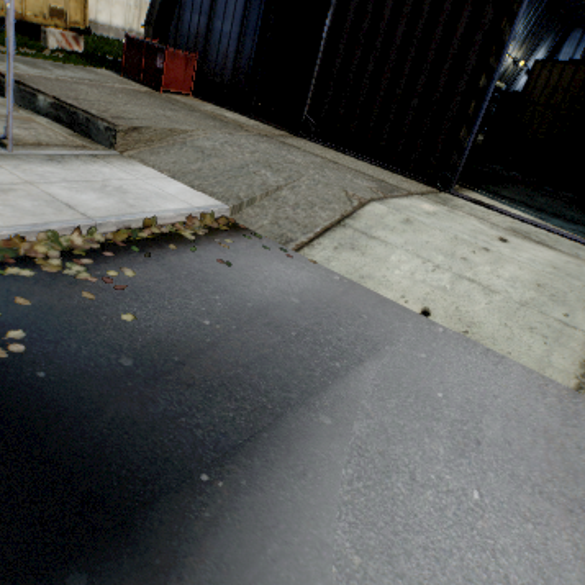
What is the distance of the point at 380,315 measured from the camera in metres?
6.96

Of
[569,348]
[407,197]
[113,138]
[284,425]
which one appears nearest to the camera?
[284,425]

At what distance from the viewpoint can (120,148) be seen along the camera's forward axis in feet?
33.9

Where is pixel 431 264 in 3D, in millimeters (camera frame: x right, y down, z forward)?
(2207, -422, 8315)

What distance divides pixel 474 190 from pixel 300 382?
1101cm

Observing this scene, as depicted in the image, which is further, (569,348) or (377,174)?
(377,174)

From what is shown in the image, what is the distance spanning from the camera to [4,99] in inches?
467

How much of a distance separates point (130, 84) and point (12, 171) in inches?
348

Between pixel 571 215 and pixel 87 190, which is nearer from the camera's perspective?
pixel 87 190

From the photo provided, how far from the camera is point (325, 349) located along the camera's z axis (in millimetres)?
5728

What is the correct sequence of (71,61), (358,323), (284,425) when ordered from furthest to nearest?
(71,61)
(358,323)
(284,425)

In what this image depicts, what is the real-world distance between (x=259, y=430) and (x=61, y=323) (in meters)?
2.17

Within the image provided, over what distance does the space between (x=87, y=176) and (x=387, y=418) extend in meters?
6.25

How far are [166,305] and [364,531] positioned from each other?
3.23m

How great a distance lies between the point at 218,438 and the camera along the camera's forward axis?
13.2 feet

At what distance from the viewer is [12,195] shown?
22.6 ft

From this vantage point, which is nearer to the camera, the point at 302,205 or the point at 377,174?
the point at 302,205

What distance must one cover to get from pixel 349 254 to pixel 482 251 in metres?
2.26

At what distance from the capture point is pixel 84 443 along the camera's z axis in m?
3.64

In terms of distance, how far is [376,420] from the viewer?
188 inches

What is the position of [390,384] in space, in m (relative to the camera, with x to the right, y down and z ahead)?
(1.03, 0.97, 5.42)

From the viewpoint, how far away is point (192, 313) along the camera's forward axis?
224 inches

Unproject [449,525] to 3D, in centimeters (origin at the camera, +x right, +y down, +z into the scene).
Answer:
(117, 173, 381)
